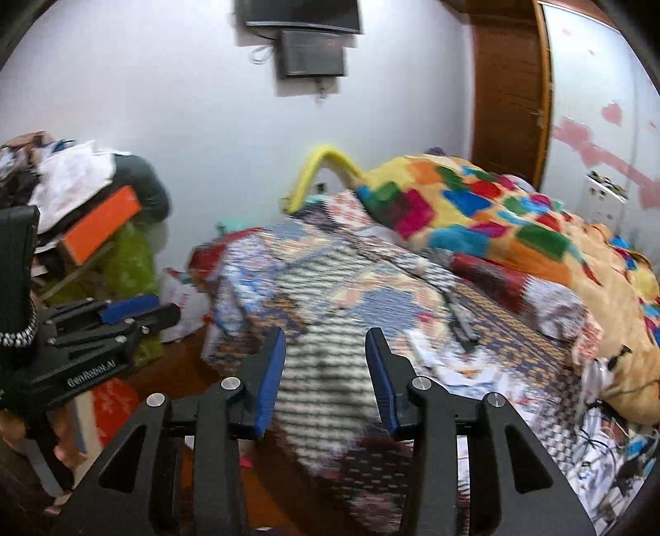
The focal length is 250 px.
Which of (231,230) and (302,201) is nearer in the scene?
(231,230)

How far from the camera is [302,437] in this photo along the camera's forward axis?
361mm

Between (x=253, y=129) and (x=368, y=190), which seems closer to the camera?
(x=368, y=190)

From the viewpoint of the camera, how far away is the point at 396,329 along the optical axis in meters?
0.42

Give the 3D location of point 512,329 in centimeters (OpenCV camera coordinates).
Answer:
(35.7, 10.6, 37.2)

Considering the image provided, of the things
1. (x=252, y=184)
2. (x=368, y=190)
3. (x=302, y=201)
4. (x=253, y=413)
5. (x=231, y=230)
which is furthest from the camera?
(x=302, y=201)

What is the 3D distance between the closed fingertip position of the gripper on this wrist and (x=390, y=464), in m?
0.28

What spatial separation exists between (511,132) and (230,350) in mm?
2953

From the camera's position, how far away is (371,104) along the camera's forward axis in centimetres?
141.2

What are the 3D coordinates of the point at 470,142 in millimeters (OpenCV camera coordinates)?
(1677, -1475, 2244)

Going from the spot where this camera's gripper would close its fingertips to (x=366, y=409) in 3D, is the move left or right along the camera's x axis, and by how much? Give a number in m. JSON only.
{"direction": "right", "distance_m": 0.062}

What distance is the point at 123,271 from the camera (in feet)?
2.06

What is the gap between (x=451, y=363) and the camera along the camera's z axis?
1.144 feet

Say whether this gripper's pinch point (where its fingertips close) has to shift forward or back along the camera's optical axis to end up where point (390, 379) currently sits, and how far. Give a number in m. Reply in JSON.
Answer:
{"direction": "back", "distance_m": 0.048}

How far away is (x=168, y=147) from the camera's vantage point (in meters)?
0.90

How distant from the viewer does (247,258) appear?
0.56 meters

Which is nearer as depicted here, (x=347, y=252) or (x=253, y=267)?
(x=253, y=267)

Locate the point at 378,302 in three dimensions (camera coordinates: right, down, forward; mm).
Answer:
(107, 57, 473)

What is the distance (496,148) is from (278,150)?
2.34 m

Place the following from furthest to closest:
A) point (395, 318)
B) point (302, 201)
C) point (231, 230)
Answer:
1. point (302, 201)
2. point (231, 230)
3. point (395, 318)

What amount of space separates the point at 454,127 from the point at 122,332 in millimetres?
2907

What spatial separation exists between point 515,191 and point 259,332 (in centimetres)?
106.8

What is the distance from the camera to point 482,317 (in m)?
0.41

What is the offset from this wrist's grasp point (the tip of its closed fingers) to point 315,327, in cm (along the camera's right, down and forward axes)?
(-1.2, 6.0, 31.1)

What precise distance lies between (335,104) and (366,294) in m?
1.31

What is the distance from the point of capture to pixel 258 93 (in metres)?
1.01

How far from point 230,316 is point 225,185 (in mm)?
906
